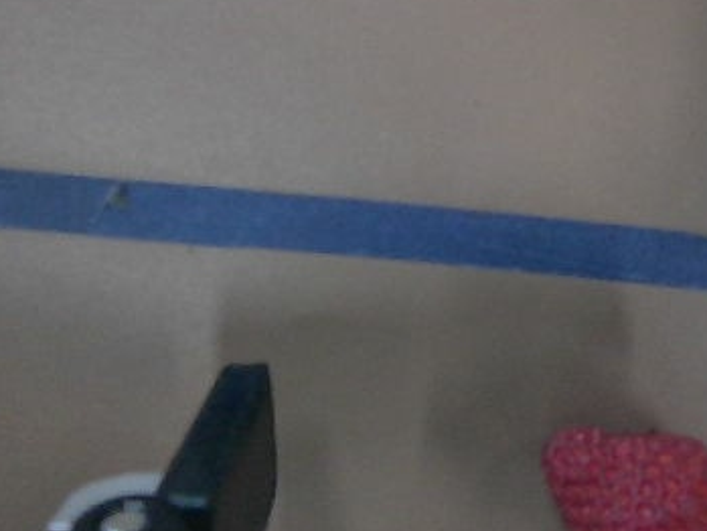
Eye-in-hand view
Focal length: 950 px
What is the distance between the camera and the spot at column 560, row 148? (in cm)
15.6 cm
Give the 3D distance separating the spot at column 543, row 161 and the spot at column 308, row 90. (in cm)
4.1 cm
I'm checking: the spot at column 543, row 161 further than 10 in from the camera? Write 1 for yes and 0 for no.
0
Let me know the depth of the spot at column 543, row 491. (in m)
0.170 m
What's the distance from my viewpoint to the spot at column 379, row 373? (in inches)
6.5 in
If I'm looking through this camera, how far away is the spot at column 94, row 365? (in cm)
16.8 cm
